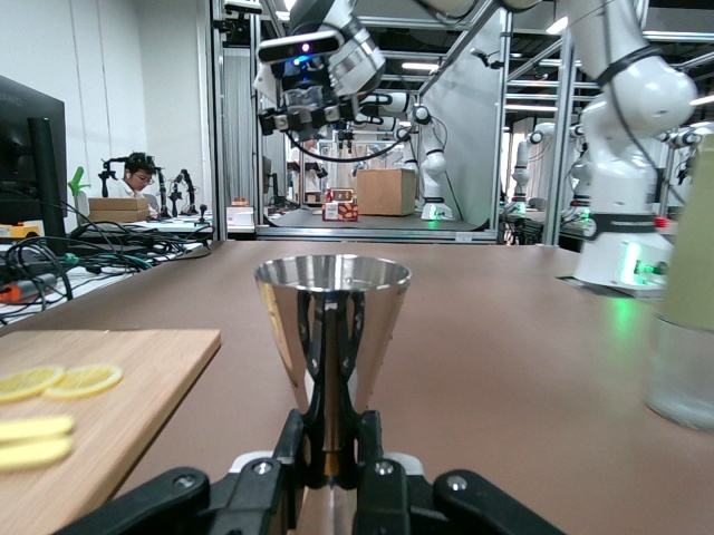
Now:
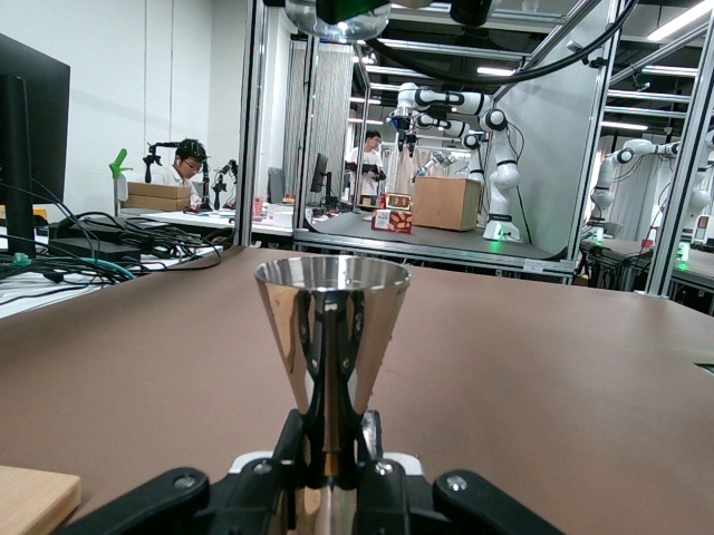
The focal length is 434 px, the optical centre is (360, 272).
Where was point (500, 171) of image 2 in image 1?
[429, 159]
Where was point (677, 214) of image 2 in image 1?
[559, 185]
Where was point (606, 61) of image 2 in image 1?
[502, 64]
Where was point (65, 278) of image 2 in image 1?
[102, 270]
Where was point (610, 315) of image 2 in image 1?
[511, 259]
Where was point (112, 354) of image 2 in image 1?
[180, 301]
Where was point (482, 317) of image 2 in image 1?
[419, 267]
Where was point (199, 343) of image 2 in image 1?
[231, 293]
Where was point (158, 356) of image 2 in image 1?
[211, 299]
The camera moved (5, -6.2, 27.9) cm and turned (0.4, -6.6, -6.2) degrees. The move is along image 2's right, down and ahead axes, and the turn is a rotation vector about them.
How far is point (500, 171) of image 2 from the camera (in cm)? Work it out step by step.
Same point in image 1: (429, 159)
Lens distortion: small
With the camera's turn undone = (429, 159) rotated by (-0.4, 6.6, 6.2) degrees = (493, 170)
Parallax in x = 493 - 500 = -7 px, too small to triangulate
Estimated depth ~ 236.0 cm
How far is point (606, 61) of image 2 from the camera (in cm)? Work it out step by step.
Same point in image 1: (502, 64)
Lens distortion: small
With the camera's turn undone = (502, 64) rotated by (-0.4, 6.6, 6.2) degrees = (582, 78)
Parallax in x = 582 - 606 = -24 px
Pixels from centre = 582 - 360 = 222 px
Depth = (focal length * move right - pixels from centre * move ahead) / parallax = (434 * 5 - 222 * 27.9) / (-24) = (2170 - 6193.8) / (-24) = -4023.8 / (-24) = 167.7 cm
